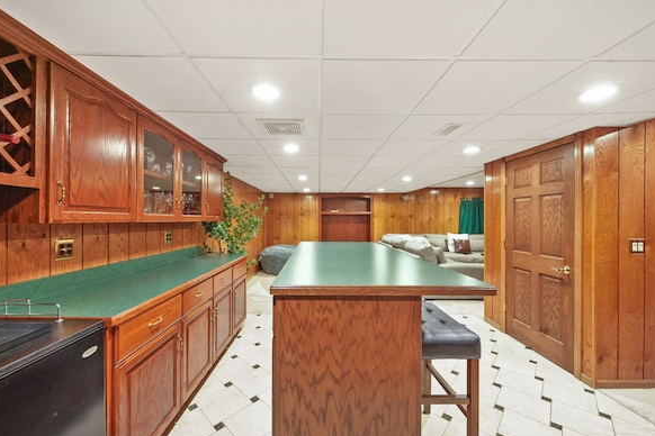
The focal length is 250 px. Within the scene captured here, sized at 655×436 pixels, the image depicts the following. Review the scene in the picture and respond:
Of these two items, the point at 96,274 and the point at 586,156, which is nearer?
the point at 96,274

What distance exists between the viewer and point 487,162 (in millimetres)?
3539

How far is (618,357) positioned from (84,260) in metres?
4.29

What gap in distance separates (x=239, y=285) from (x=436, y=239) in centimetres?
528

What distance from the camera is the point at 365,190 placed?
681 centimetres

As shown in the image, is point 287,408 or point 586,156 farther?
point 586,156

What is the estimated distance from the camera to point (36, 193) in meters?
1.14

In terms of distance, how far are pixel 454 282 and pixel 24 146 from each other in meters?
2.08

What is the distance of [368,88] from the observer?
1.53 m

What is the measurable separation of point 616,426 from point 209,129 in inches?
150

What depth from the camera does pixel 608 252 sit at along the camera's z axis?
226 cm

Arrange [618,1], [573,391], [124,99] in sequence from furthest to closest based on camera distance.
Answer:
1. [573,391]
2. [124,99]
3. [618,1]

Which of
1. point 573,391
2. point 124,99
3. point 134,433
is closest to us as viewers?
point 134,433

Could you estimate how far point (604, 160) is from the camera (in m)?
2.29

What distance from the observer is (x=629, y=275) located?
223 cm

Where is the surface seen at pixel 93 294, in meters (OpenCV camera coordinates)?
(-1.38, 0.46, 1.42)

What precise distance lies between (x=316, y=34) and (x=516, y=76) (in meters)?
1.15

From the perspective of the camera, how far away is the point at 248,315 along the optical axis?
3689 millimetres

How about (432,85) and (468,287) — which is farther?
(432,85)

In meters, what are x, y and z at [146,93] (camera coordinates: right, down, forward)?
(-1.17, -0.80, 1.58)

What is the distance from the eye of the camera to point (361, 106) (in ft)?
5.78

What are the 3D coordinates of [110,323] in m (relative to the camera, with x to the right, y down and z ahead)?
(-1.01, 0.49, 1.11)

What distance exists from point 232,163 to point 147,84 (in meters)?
2.07
